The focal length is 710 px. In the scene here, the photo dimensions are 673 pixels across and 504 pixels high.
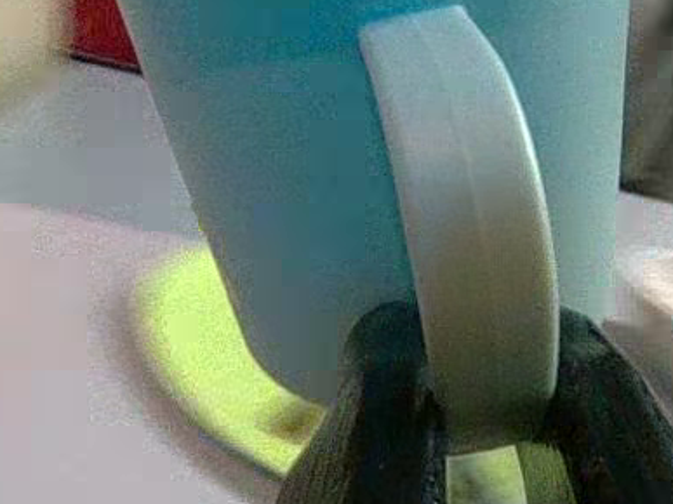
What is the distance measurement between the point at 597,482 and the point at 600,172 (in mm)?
64

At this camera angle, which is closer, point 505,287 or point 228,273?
point 505,287

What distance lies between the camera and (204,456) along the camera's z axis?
0.919ft

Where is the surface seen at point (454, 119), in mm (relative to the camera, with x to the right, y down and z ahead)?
(12, -13, 69)

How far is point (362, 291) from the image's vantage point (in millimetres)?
102

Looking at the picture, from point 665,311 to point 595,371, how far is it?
1.141ft

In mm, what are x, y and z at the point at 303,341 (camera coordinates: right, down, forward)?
(-5, 15, 116)

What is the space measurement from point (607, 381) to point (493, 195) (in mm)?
23

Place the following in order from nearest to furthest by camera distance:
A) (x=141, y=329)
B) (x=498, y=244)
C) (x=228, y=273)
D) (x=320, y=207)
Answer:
(x=498, y=244), (x=320, y=207), (x=228, y=273), (x=141, y=329)

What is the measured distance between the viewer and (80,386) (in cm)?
29.7

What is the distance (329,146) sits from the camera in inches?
3.59

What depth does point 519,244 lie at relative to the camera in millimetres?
66

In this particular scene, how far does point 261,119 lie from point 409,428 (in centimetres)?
4.7

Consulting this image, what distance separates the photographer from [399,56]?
0.076 meters

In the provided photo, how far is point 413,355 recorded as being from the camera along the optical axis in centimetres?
7.9

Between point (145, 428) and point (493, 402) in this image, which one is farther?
point (145, 428)

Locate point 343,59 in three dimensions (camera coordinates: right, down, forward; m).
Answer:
(0.001, -0.023, 0.084)

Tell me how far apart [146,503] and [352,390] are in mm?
206

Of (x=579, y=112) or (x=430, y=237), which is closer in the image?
(x=430, y=237)

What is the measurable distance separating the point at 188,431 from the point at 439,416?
235mm

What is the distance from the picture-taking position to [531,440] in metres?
0.076

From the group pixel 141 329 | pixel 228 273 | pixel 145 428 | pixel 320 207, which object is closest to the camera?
pixel 320 207

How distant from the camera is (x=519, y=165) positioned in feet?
0.219
